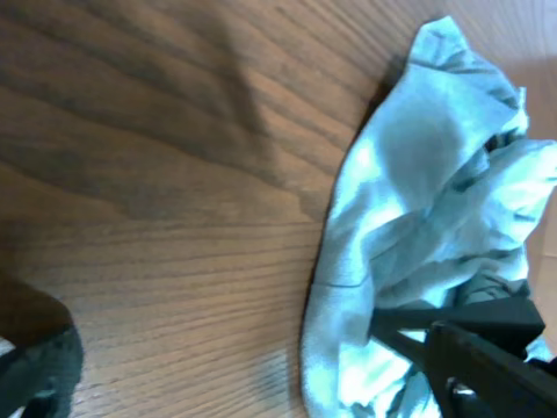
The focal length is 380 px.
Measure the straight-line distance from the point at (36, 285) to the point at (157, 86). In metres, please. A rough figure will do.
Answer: ~0.06 m
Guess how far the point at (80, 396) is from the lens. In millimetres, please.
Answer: Estimated at 98 mm.
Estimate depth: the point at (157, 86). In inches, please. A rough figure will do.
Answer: 4 in from the camera.
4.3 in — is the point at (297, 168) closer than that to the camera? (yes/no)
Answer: No
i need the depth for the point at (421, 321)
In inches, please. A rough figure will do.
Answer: 7 in from the camera.
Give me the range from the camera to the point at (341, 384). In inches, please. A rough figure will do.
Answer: Its depth is about 7 in.
